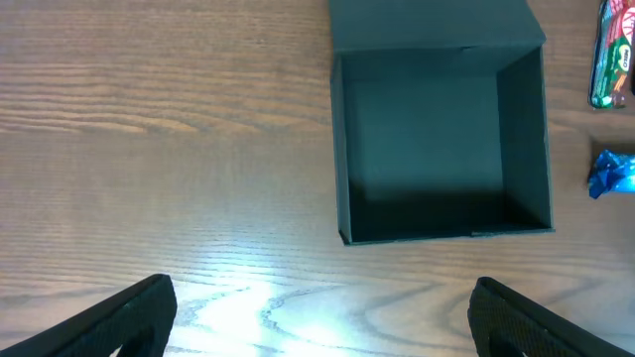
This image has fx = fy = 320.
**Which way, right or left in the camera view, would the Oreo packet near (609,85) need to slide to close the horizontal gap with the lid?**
left

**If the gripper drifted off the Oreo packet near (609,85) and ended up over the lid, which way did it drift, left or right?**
left

